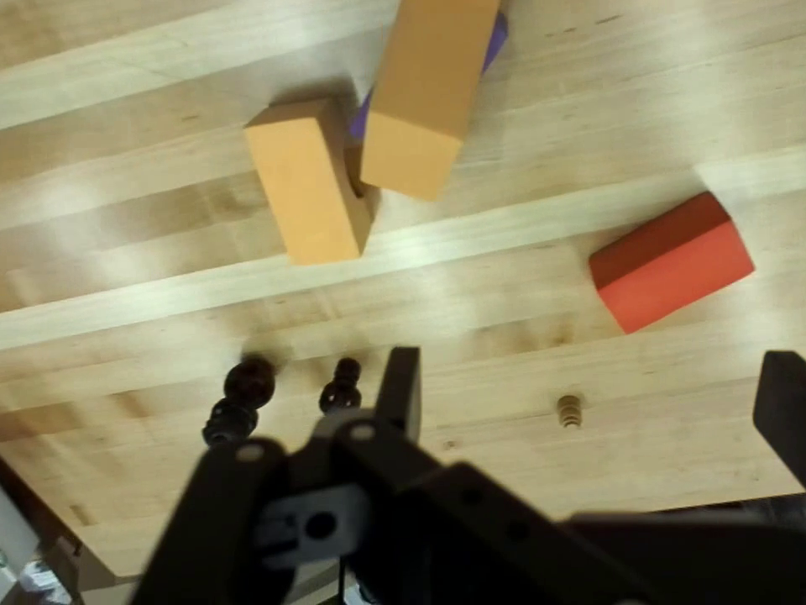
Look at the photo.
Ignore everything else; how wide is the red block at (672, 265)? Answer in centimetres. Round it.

About 5 cm, judging by the image.

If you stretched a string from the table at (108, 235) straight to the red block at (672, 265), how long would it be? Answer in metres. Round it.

0.32 m or so.

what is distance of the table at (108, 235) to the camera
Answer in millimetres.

Approximately 364 mm.

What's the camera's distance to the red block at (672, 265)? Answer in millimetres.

Approximately 317 mm.

